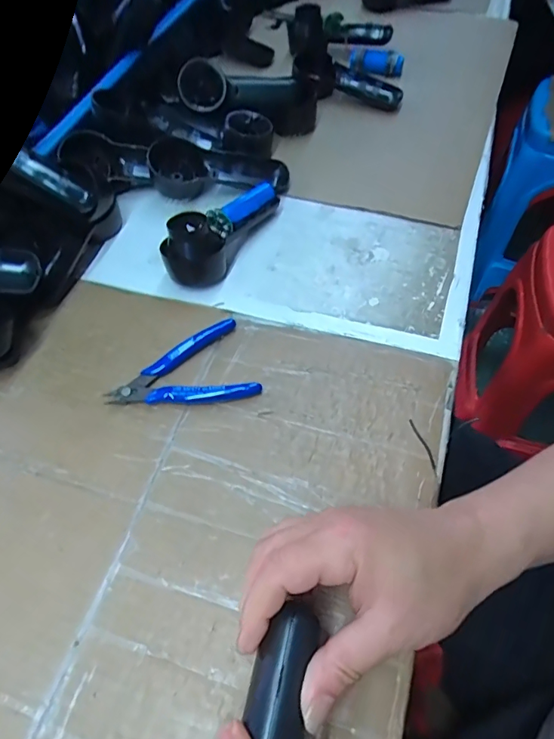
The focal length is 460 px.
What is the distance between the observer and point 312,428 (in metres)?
0.355

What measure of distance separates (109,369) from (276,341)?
0.483 feet

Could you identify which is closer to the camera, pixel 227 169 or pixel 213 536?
pixel 213 536

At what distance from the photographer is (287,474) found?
1.105 feet

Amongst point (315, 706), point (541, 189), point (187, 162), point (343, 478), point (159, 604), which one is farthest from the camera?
point (541, 189)

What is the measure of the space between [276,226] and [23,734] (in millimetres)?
448

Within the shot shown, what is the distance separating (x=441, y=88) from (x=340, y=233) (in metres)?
0.321

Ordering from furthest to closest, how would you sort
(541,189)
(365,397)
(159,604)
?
(541,189)
(365,397)
(159,604)

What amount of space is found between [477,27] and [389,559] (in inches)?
32.06

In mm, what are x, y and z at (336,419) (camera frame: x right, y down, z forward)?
(46, 39, 357)

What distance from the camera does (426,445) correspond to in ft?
1.125

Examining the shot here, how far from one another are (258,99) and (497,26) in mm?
416

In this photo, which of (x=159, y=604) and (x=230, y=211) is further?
(x=230, y=211)

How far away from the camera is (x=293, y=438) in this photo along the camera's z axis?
0.350m

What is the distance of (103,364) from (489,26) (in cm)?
76.0

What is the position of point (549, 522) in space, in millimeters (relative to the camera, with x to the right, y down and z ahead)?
(155, 87, 260)

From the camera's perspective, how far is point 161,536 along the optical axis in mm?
317

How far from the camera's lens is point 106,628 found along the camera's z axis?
0.288m

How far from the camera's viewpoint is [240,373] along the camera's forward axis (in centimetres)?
38.9

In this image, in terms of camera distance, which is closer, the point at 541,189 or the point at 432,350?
the point at 432,350

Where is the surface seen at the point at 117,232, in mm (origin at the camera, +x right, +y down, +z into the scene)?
(-174, -150, 499)

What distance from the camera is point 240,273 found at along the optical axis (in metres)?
0.450

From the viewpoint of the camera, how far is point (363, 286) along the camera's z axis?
1.426 ft
